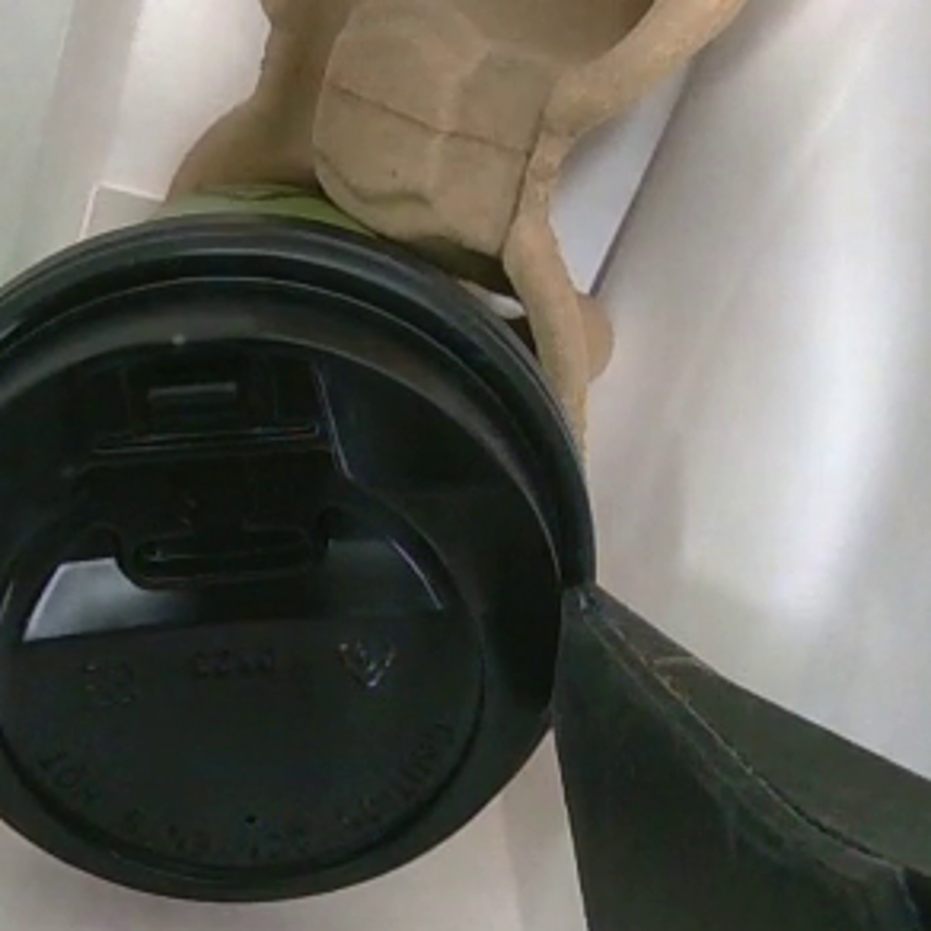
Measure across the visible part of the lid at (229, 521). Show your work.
True size ≈ 8.2 cm
Edges: (138, 229), (342, 883)
Apparent size = √((342 − 138)² + (883 − 229)²) = 685 px
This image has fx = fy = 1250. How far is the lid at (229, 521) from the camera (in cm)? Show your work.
Depth = focal length × true size ÷ apparent size = 1250 × 8.2 ÷ 685 = 15.0 cm
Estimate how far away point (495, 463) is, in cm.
13.3
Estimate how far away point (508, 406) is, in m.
0.140
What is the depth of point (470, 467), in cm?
13.3
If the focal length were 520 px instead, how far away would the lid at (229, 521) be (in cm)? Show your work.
Depth = focal length × true size ÷ apparent size = 520 × 8.2 ÷ 685 = 6.2 cm
